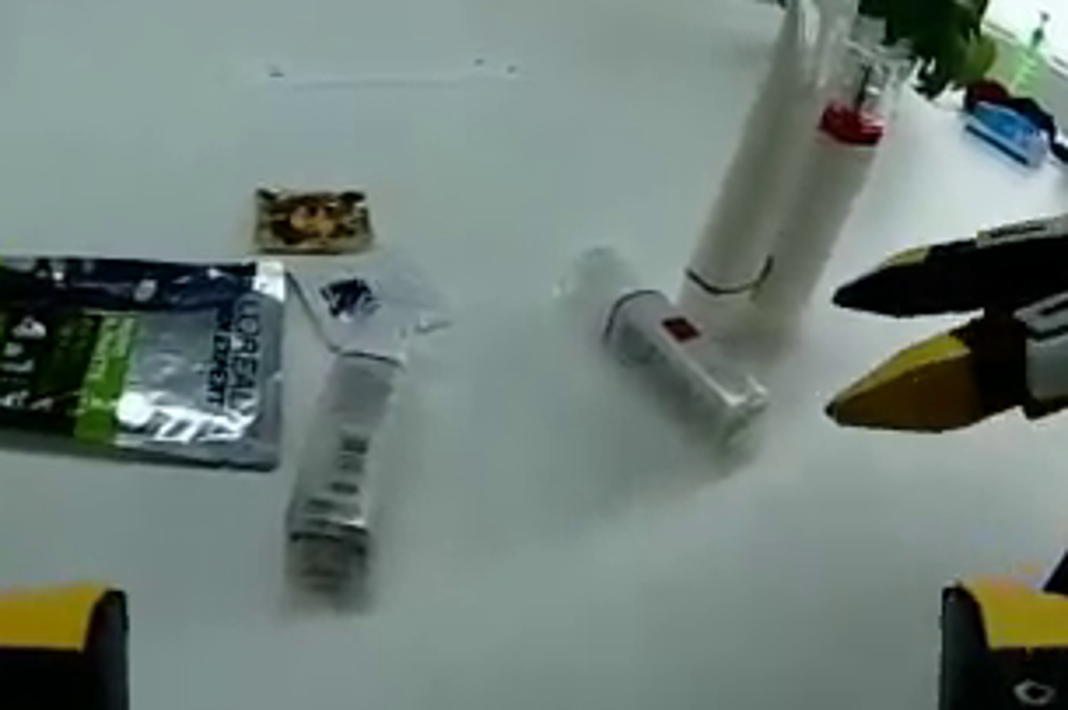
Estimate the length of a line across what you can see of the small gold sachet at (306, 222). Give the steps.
Physical span ≈ 6.2 cm
Opposite edges: (257, 222), (369, 222)
Span in pixels = 369 - 257 = 112 px
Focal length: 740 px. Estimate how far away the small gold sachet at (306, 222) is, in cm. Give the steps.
Depth = focal length × physical span / span in pixels = 740 × 6.2 / 112 = 41.0 cm
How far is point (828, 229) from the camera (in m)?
0.370
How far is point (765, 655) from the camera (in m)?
0.227
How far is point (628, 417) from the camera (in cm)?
32.1
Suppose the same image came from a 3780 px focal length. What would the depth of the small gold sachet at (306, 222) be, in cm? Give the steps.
Depth = focal length × physical span / span in pixels = 3780 × 6.2 / 112 = 209.2 cm
